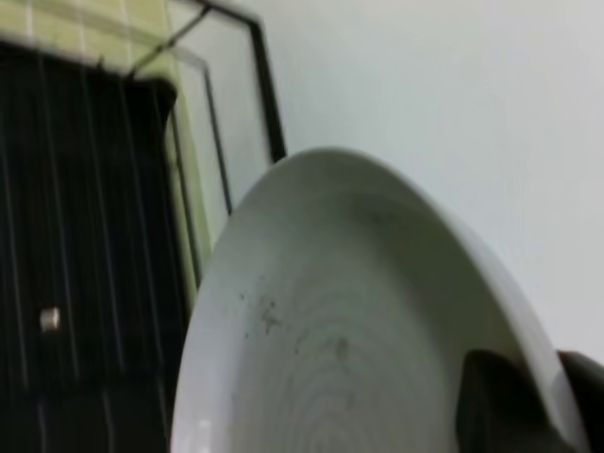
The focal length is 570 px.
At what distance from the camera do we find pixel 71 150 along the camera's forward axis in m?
0.38

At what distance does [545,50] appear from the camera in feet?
0.88

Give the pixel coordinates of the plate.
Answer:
[349,329]

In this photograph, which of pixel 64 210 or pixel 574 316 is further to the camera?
pixel 64 210

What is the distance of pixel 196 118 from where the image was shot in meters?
0.47

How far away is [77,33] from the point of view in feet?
1.37

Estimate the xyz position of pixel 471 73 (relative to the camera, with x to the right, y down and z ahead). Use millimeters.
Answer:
(91, -87, 295)

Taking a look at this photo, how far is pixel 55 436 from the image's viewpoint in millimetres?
327

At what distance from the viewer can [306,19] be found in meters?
0.38

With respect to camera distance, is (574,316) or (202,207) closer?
(574,316)

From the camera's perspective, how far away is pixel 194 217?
0.45 meters

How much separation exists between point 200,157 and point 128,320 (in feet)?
0.49

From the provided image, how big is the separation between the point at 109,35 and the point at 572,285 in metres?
0.36

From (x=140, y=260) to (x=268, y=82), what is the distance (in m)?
0.15

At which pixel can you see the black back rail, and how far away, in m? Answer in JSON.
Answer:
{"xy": [260, 80], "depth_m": 0.379}

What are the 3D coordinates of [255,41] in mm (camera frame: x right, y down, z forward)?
(-25, -135, 387)

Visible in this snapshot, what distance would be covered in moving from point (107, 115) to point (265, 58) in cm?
11.9

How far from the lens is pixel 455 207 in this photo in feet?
0.99

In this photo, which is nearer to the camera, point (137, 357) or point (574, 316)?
point (574, 316)
